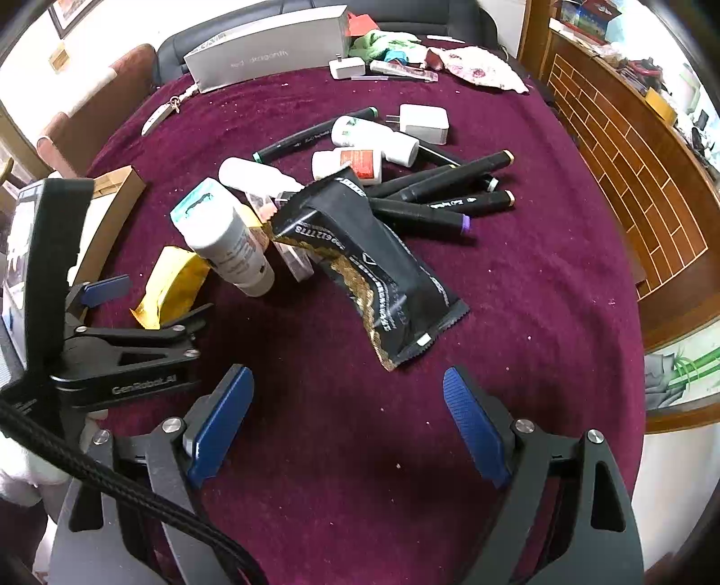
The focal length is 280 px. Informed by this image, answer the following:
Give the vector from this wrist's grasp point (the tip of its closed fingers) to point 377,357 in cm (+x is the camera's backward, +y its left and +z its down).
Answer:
(-4.5, -1.9, 0.3)

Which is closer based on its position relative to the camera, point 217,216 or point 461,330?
point 217,216

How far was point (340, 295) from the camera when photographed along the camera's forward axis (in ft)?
0.633

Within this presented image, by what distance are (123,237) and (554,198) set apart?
481 mm

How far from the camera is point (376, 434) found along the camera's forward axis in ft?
0.510

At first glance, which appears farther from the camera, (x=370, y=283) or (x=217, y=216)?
(x=370, y=283)

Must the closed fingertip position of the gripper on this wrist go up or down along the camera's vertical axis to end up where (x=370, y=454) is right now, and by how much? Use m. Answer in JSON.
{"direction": "down", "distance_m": 0.061}

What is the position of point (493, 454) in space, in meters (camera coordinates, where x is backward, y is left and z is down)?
(-0.064, -0.044, 0.047)

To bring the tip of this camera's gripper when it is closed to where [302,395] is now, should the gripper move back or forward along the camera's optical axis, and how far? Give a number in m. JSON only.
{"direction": "forward", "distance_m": 0.040}

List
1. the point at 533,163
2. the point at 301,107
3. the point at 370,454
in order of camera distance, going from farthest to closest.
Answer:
the point at 301,107, the point at 533,163, the point at 370,454

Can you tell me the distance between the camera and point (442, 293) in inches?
6.42

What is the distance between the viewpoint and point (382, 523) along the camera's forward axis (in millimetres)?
131

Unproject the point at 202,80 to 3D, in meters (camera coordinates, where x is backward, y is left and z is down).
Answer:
(-0.344, 0.268, -0.400)

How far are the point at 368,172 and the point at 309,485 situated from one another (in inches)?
9.05

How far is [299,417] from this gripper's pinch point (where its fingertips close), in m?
0.063

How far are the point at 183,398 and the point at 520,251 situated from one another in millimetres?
287

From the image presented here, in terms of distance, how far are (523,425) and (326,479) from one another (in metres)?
0.128

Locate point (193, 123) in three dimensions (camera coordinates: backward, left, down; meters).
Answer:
(-0.329, 0.245, -0.275)

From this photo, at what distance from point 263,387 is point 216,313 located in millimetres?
70

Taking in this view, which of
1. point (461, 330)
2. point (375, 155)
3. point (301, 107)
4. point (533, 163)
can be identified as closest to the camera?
point (461, 330)

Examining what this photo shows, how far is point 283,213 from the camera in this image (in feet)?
0.512

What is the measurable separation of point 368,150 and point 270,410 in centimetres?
20.8

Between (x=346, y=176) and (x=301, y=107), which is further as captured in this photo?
(x=301, y=107)

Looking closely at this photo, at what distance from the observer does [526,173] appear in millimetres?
221

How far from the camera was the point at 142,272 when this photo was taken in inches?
8.83

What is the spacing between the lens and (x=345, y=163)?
20.3 centimetres

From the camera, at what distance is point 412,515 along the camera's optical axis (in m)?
0.131
